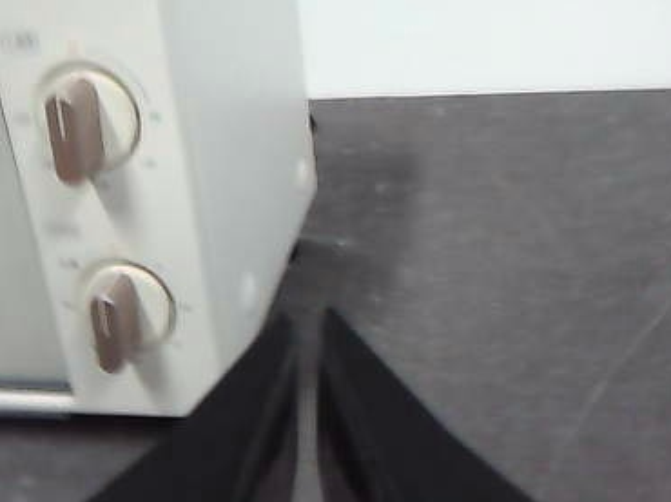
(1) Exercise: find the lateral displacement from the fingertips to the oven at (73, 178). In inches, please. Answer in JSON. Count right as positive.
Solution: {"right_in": -3.0}
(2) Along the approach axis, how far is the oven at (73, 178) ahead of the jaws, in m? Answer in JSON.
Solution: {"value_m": 0.141}
